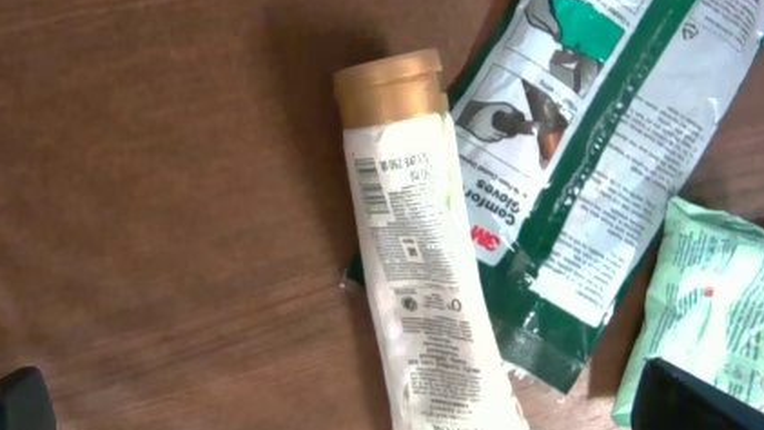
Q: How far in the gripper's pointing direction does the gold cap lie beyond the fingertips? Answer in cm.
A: About 16.3 centimetres along the axis.
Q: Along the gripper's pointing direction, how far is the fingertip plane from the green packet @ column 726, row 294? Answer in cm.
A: The green packet @ column 726, row 294 is 16.9 centimetres ahead.
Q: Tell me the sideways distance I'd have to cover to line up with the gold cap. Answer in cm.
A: 1.7 centimetres right to line up with the gold cap.
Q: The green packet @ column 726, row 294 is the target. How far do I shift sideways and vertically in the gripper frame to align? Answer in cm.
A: The in-plane displacement from the gripper axis to the green packet @ column 726, row 294 amounts to 19.0 centimetres right and 10.4 centimetres down.
